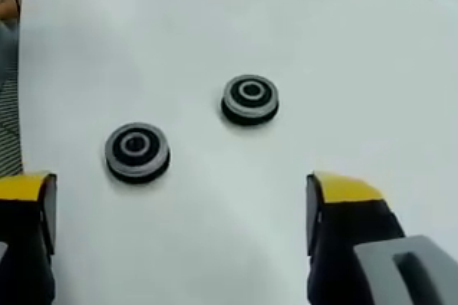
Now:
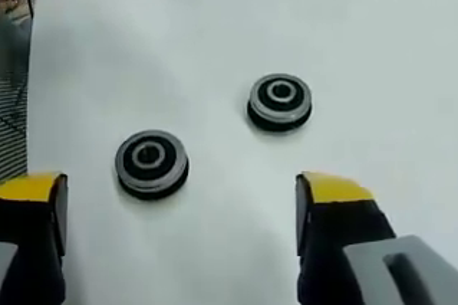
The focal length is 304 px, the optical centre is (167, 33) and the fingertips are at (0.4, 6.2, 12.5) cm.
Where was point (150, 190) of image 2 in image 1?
[136, 175]
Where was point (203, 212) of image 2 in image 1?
[184, 197]
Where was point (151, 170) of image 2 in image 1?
[137, 157]
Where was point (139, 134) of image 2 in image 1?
[127, 126]
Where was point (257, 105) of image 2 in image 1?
[230, 102]
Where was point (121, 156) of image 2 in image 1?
[110, 144]
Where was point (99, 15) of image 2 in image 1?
[82, 14]
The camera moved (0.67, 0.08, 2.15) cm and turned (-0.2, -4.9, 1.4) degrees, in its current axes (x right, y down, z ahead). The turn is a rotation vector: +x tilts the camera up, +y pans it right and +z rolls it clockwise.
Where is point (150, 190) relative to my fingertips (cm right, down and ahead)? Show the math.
Match in image 1: (136, 175)
Lens distortion: too large to triangulate
Depth ≈ 14.9 cm
Right of the camera ≈ -0.9 cm
Down from the camera ≈ 8.5 cm
From the fingertips = (right, down, depth) - fingertips = (-0.9, 8.5, 14.9) - (0.4, 6.2, 12.5) = (-1.3, 2.3, 2.4) cm
Is that point where the fingertips would close? no
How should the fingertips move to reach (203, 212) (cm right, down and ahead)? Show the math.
Match in image 1: (184, 197)
Lens distortion: too large to triangulate
Depth ≈ 14.6 cm
Right of the camera ≈ 1.9 cm
Down from the camera ≈ 9.8 cm
From the fingertips = (right, down, depth) - fingertips = (1.9, 9.8, 14.6) - (0.4, 6.2, 12.5) = (1.5, 3.6, 2.1) cm
Is that point where the fingertips would close? no
